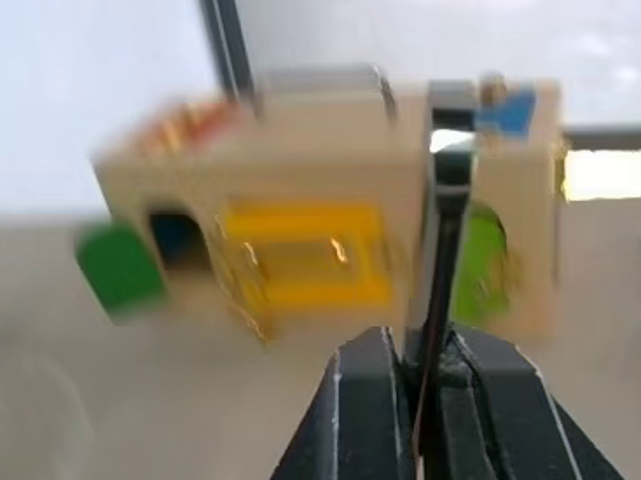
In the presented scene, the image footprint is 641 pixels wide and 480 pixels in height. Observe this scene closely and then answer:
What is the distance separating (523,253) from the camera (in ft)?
1.327

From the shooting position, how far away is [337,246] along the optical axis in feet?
1.454

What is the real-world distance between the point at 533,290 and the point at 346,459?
37.2 centimetres

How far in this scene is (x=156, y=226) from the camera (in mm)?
487

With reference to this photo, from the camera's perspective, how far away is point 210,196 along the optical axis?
465mm

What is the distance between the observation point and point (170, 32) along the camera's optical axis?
83.1 centimetres

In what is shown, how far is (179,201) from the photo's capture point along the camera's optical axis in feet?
1.556

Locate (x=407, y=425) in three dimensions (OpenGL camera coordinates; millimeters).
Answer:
(9, -18, -67)

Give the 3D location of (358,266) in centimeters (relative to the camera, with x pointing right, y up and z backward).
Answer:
(2.5, -1.8, -44.5)

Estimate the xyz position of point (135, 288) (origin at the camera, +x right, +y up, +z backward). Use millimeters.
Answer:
(-129, -35, -485)

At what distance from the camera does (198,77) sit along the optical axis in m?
0.843

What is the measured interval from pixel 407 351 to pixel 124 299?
434 millimetres

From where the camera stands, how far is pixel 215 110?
53.7cm

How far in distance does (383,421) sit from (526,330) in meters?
0.380

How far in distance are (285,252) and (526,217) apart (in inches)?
6.09

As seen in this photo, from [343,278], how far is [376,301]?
0.027 meters

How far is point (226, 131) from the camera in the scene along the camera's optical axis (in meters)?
0.494
